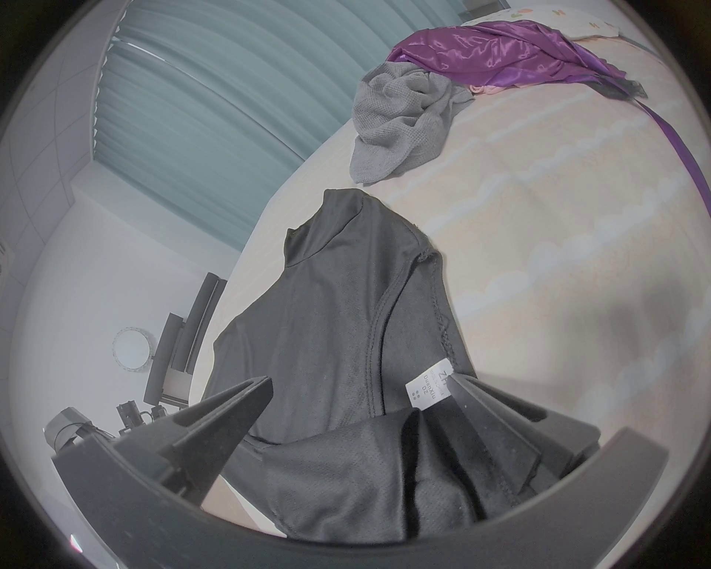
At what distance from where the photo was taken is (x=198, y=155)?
1294 mm

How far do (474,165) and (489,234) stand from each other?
87mm

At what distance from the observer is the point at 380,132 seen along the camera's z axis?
19.8 centimetres

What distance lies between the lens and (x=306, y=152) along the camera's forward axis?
132.3cm

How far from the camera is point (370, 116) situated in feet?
0.683

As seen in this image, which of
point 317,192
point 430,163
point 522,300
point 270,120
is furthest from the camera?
point 270,120

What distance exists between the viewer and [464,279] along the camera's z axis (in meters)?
0.117

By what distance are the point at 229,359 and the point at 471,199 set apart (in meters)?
0.508

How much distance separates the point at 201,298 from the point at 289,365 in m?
2.380

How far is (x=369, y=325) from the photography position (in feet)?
0.494

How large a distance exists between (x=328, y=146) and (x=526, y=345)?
3.253 ft

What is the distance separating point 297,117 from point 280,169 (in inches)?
19.29

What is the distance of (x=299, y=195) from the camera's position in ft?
1.984

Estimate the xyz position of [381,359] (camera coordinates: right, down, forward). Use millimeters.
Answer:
(19, 54, 133)

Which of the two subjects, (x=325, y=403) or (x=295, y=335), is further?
(x=295, y=335)

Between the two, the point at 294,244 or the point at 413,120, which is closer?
the point at 413,120

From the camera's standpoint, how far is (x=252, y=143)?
1257mm

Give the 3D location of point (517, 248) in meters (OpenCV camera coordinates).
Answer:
(0.103, -0.023, 0.098)

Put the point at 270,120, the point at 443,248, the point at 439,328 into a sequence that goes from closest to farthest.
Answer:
the point at 439,328, the point at 443,248, the point at 270,120

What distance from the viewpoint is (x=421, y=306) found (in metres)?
0.129

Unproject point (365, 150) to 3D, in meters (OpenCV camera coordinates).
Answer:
(0.015, -0.201, 0.252)

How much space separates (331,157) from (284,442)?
0.717 metres

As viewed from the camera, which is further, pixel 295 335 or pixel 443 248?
pixel 295 335
